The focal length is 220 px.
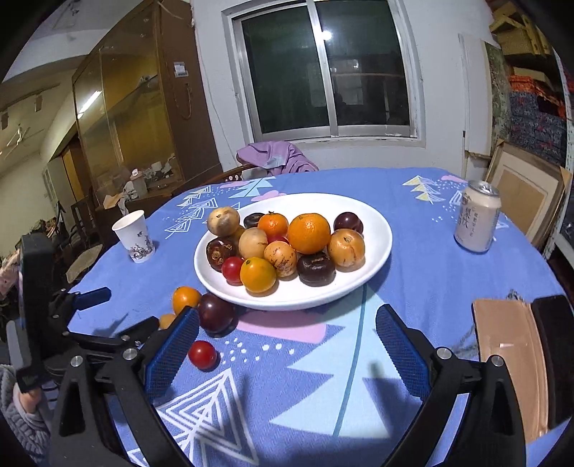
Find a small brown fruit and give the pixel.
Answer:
[167, 320]

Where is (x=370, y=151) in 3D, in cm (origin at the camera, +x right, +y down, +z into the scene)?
(50.6, -58.2, 121.5)

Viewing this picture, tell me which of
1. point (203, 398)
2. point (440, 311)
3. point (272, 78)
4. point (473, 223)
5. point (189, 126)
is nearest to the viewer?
point (203, 398)

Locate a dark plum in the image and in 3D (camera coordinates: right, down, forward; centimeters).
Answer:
[216, 313], at (-6.8, 6.5, 19.5)

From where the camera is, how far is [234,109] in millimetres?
1243

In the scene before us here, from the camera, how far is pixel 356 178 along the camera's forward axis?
1.659 ft

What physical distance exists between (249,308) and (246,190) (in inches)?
15.25

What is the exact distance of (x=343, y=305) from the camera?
21.7 centimetres

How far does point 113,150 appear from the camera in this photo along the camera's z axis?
1199 millimetres

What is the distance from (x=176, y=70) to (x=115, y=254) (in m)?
1.190

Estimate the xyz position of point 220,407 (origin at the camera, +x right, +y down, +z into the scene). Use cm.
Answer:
(-5.7, 13.6, 14.2)

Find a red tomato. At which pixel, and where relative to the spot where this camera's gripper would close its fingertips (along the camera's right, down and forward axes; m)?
(203,355), offset (-0.076, 0.060, 0.038)

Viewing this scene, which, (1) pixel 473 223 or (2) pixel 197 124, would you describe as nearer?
(1) pixel 473 223

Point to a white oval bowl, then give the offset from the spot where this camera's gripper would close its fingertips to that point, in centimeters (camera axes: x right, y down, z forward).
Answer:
(373,230), offset (11.4, -5.6, 15.5)

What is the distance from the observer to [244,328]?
0.213 metres

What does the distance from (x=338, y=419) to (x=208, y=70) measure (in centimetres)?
173.3

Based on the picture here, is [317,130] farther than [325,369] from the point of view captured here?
Yes

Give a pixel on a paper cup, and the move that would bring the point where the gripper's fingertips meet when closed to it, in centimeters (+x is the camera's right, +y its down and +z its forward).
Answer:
(135, 235), offset (-27.9, -5.3, 20.1)

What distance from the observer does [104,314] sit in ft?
0.795

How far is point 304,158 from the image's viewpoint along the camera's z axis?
1.064 metres

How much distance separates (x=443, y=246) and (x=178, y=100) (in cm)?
139.3

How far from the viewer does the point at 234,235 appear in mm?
287

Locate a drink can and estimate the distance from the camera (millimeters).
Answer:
(477, 219), 209 millimeters
